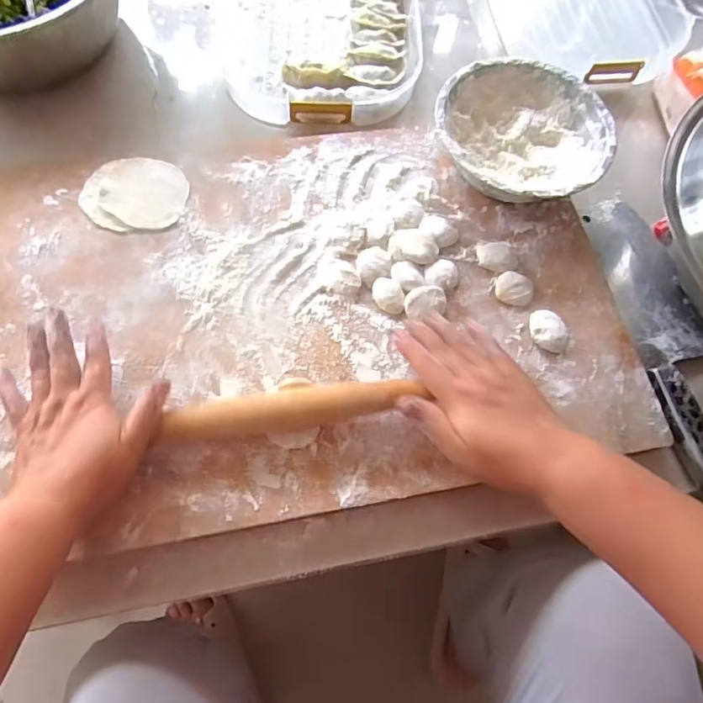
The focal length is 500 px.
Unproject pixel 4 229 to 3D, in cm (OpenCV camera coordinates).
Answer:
(-30.4, -10.7, 44.0)

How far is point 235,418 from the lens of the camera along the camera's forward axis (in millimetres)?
368

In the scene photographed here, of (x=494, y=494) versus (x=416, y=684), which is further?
(x=416, y=684)

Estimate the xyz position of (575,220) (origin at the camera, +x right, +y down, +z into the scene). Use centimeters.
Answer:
(21.6, -12.6, 48.4)

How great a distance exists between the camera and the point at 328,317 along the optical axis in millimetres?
433

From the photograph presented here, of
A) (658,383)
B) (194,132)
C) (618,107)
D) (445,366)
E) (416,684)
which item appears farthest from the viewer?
(416,684)

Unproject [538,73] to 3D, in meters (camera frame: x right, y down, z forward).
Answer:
(0.183, -0.273, 0.493)

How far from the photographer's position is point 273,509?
1.221 feet

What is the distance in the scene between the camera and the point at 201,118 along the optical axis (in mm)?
537

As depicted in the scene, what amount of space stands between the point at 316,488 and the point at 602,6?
2.248ft

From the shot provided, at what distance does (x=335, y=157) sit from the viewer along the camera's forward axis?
49.4 centimetres

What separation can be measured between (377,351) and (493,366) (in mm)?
99

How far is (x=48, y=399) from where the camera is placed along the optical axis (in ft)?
1.169

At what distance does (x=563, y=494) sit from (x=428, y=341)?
0.466 feet

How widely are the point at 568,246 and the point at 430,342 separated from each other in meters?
0.192

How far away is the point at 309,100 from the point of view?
0.516 m

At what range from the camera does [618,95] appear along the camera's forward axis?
589 millimetres

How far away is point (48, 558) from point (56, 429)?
0.087 metres

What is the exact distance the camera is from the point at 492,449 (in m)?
0.336

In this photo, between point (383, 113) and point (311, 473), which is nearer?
point (311, 473)

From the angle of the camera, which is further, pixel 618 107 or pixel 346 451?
pixel 618 107

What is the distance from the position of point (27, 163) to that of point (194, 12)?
0.887ft

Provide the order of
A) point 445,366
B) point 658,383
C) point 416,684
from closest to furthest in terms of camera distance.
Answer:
1. point 445,366
2. point 658,383
3. point 416,684
